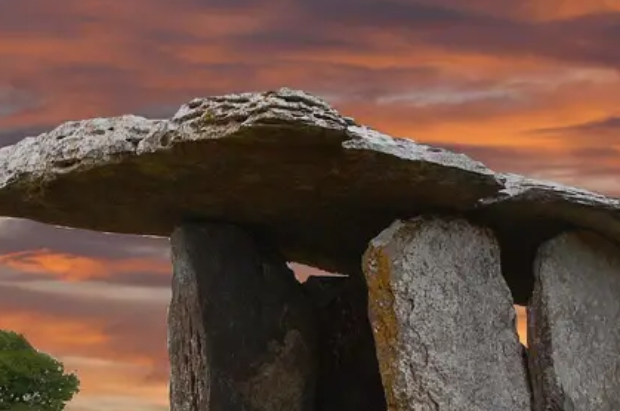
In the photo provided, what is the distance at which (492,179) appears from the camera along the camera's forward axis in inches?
1092

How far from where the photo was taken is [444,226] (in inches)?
1130

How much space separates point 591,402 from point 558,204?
12.7ft

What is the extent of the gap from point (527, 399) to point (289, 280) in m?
5.89

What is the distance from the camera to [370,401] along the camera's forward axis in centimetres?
3344

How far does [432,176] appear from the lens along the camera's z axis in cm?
2745

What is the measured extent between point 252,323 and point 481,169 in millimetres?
5905

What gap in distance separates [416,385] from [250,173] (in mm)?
4939

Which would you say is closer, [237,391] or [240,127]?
[240,127]

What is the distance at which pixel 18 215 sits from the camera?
30161 millimetres

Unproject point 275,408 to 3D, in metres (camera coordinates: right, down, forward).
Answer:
(-0.69, 4.12, 30.63)

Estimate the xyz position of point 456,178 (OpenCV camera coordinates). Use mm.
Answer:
(2666, -499, 27541)

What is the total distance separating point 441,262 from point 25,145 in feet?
26.9

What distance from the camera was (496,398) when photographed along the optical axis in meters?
28.2

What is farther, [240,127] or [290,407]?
[290,407]

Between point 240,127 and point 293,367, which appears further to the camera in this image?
point 293,367

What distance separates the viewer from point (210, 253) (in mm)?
29919

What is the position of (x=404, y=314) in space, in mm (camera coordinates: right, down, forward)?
(1753, 2016, 28051)

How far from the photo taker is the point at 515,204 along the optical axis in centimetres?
2857

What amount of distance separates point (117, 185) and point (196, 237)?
2496mm

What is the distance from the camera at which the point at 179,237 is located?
29909mm
